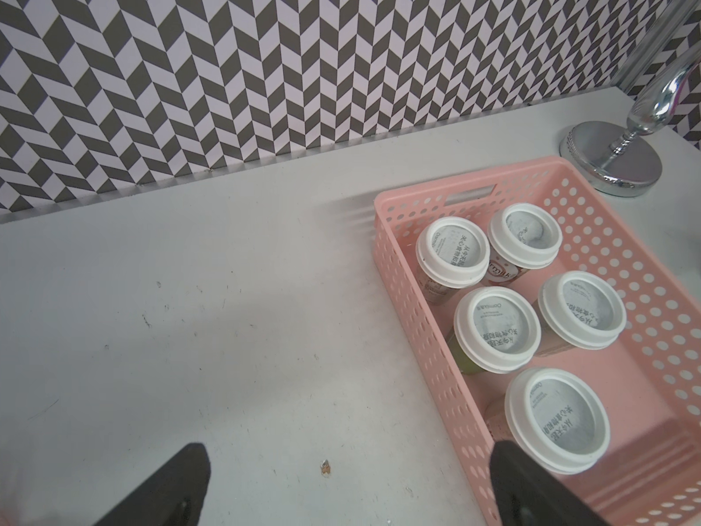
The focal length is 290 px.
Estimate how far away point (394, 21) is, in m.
0.380
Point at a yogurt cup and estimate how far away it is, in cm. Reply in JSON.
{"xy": [524, 232], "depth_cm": 32.3}
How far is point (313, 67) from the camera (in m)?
0.388
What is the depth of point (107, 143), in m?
0.368
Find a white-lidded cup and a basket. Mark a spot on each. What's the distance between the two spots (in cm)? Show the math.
White-lidded cup: pixel (451, 247), depth ≈ 30.1 cm
Basket: pixel (658, 378), depth ≈ 31.0 cm
Gap across the image ≈ 25.7 cm
Depth gap = 31.0 - 30.1 = 0.9 cm
Straight-line distance = sqrt(gap across the image^2 + depth gap^2) = sqrt(25.7^2 + 0.9^2) = 25.7 cm
